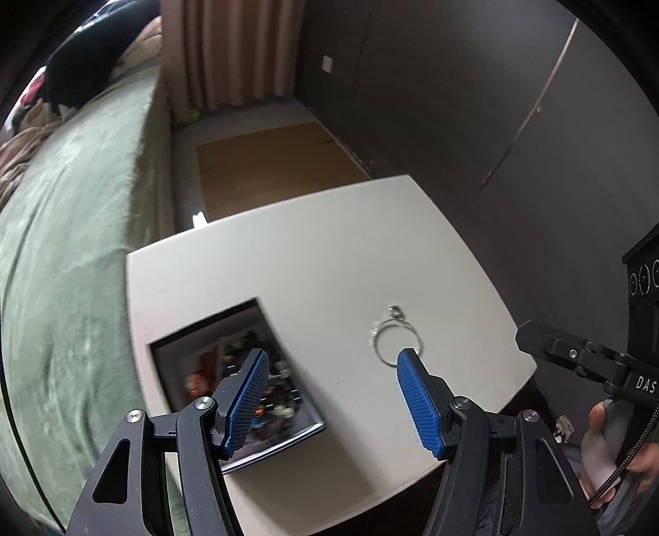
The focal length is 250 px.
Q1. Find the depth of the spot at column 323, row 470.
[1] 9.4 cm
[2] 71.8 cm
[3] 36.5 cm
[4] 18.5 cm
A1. [4] 18.5 cm

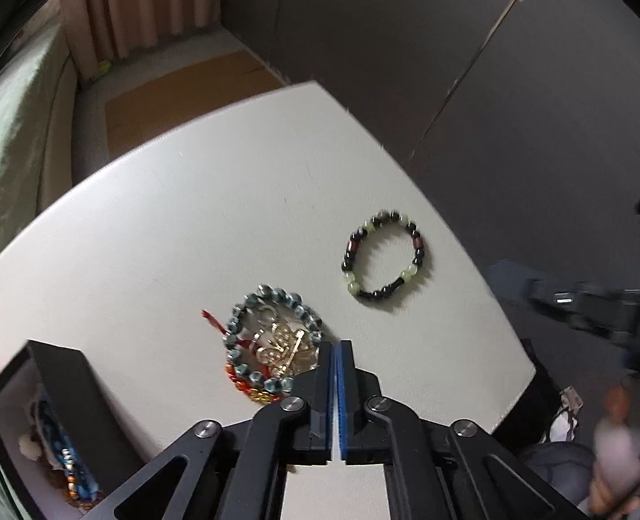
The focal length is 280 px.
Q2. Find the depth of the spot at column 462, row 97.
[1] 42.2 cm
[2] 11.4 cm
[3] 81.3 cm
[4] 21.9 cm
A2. [1] 42.2 cm

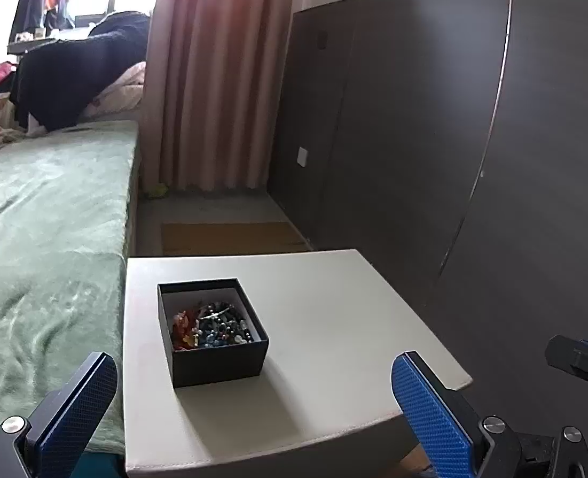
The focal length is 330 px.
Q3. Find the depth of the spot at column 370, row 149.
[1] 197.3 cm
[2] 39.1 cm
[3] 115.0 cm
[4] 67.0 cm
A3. [3] 115.0 cm

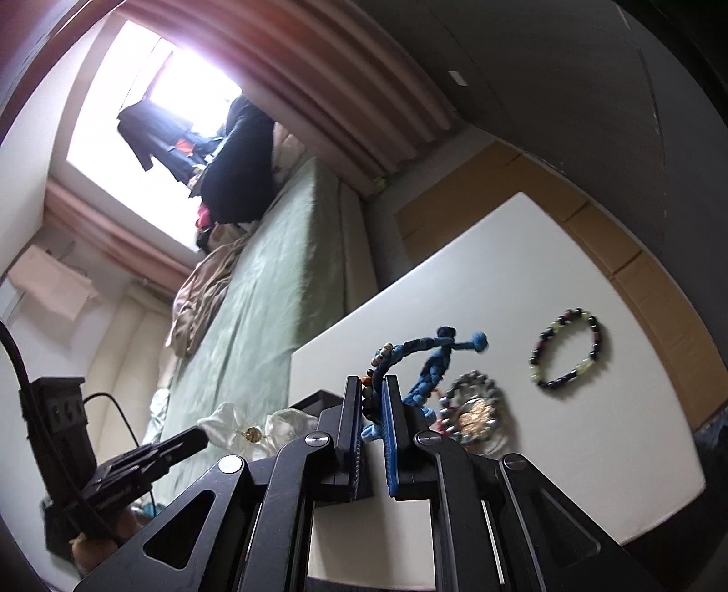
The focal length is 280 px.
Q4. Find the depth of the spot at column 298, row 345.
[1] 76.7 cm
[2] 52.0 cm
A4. [2] 52.0 cm

